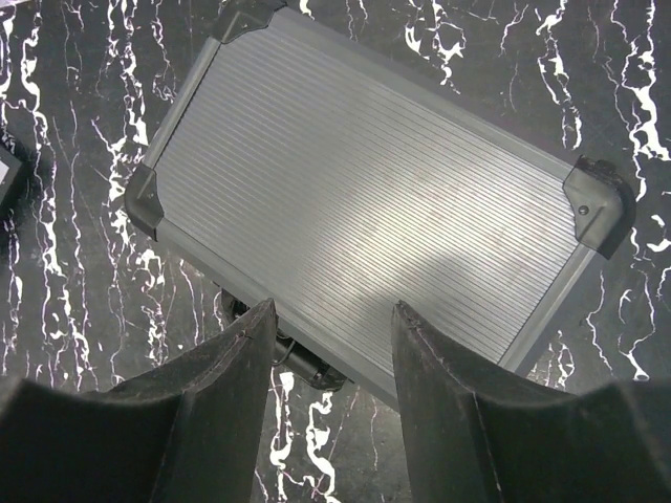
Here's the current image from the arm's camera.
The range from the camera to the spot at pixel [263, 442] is 407 millimetres.
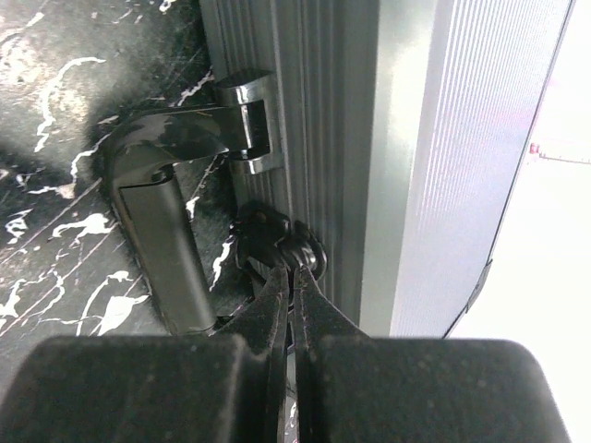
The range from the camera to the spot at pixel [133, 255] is 168 millimetres.
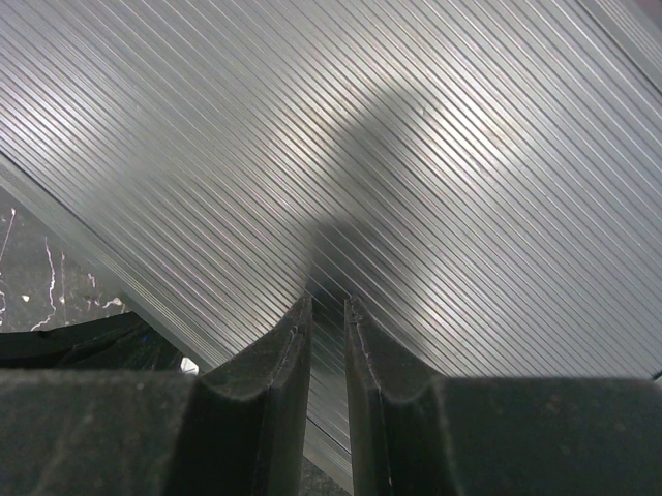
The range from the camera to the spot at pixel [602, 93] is 125 millimetres.
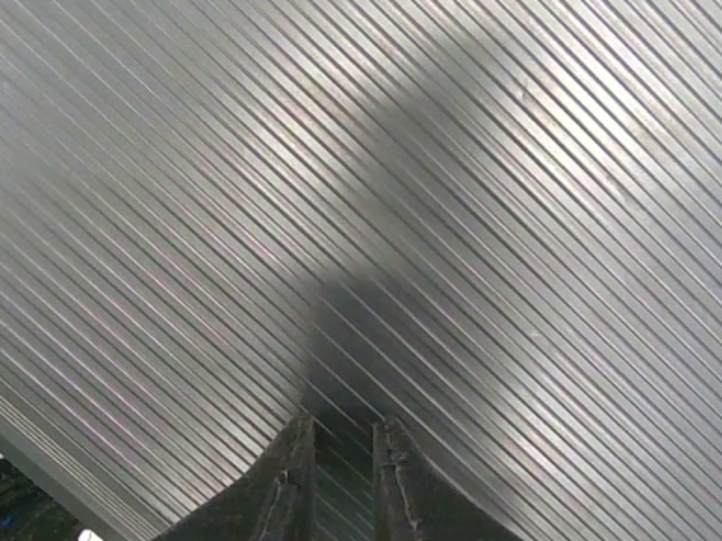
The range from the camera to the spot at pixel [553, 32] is 133 millimetres.
